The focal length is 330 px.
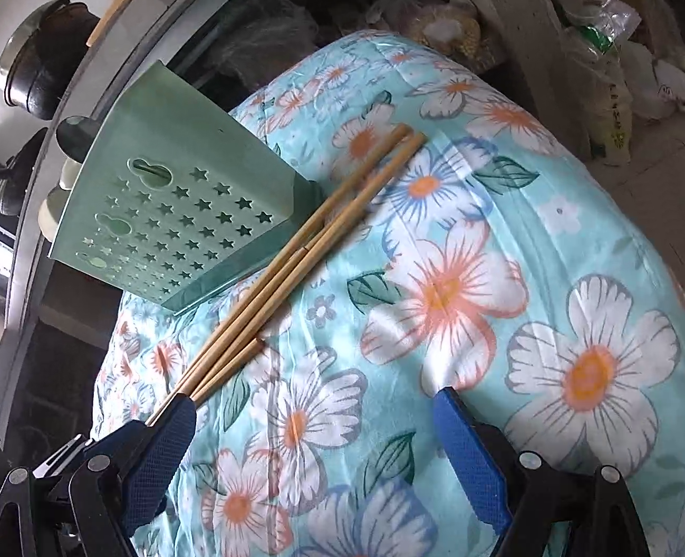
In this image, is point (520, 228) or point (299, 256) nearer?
point (520, 228)

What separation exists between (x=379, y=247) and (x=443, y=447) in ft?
0.310

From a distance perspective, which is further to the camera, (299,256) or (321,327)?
(299,256)

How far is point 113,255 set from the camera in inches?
7.92

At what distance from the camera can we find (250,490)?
0.129 metres

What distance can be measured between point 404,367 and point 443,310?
0.026m

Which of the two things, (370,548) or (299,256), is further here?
(299,256)

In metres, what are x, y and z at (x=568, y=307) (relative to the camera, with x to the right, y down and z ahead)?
(0.078, 0.008, 0.092)

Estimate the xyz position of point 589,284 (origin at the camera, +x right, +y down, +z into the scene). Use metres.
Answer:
(0.087, 0.000, 0.090)

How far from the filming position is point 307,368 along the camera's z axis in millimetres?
149

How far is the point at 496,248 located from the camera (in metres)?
0.116

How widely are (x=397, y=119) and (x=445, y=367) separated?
15.3 cm

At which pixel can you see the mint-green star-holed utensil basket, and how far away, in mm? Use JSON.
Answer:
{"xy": [168, 214], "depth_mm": 176}

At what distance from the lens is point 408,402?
0.112 metres

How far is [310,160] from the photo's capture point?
0.764 ft

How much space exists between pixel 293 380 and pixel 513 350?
0.102 meters

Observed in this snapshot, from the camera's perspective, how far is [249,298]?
191 millimetres

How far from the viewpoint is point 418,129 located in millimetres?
172
